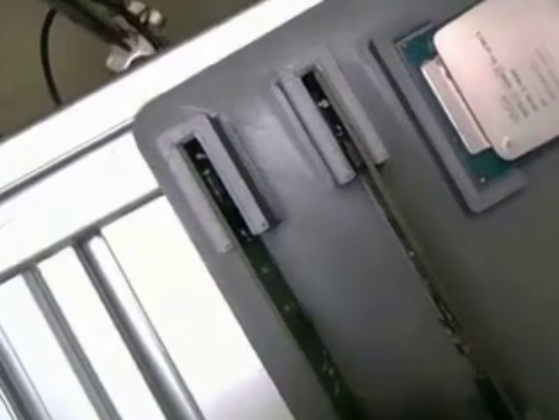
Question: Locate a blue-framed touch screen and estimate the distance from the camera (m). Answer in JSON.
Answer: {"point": null, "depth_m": null}

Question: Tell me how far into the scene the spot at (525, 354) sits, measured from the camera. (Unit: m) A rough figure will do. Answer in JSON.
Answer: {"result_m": 0.20}

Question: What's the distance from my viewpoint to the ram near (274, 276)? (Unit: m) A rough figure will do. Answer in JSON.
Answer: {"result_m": 0.20}

